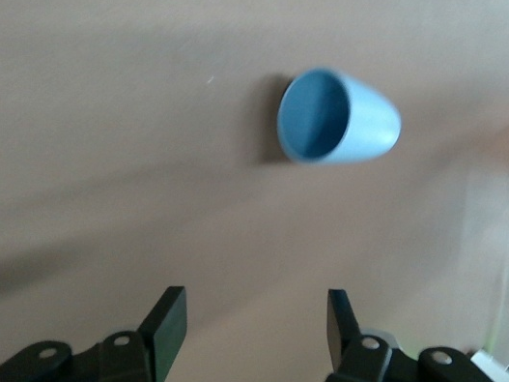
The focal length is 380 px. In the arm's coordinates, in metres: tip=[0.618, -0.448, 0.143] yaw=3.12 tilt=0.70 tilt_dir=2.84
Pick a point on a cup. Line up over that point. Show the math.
Cup: at (340, 118)
Where the gripper would land: (143, 228)
Error right in the picture ≈ 0.157 m
Error up in the picture ≈ 0.068 m
Picture right, in the arm's axes = (cos(yaw), sin(yaw)) = (cos(3.12), sin(3.12)) = (-1.000, 0.022)
Picture up, in the arm's axes = (-sin(yaw), cos(yaw)) = (-0.022, -1.000)
Move = error right × picture right + error up × picture up = 0.157 × (-1.000, 0.022) + 0.068 × (-0.022, -1.000) = (-0.158, -0.065) m
New position = tip + move = (0.618, -0.448) + (-0.158, -0.065) = (0.460, -0.513) m
Length of the move = √((-0.158)² + (-0.065)²) = 0.171 m
Lined up to begin with (within 0.02 m)? 0.171 ≥ 0.02, so no
